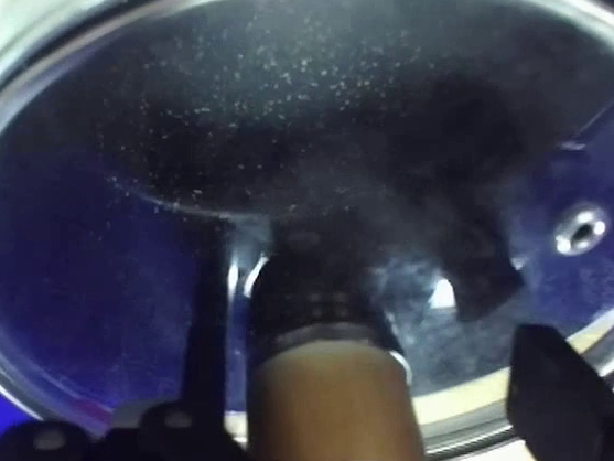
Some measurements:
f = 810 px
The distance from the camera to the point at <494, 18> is 13 cm.
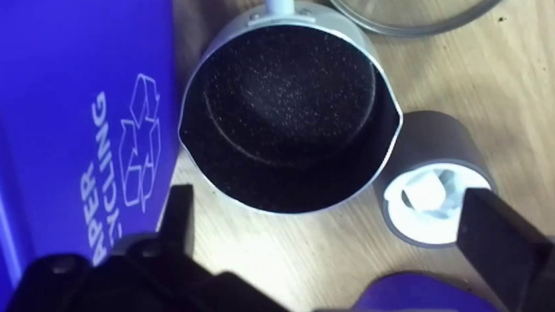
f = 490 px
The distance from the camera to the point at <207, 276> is 10 cm.
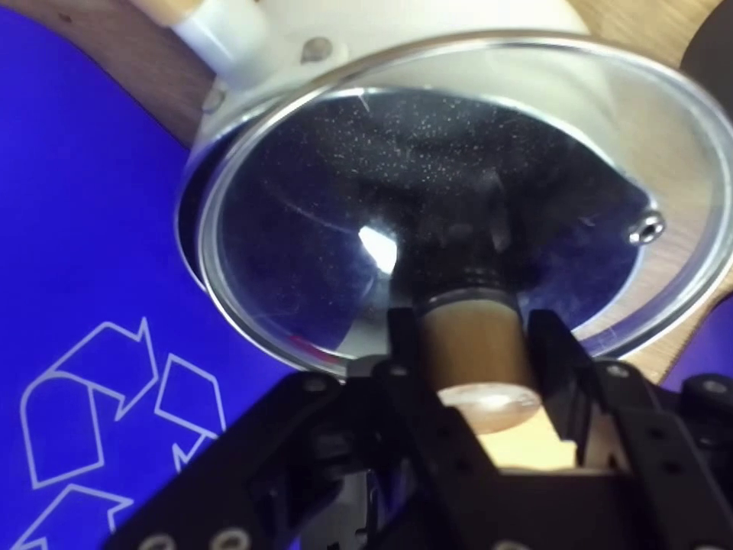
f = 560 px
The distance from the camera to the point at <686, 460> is 9 cm.
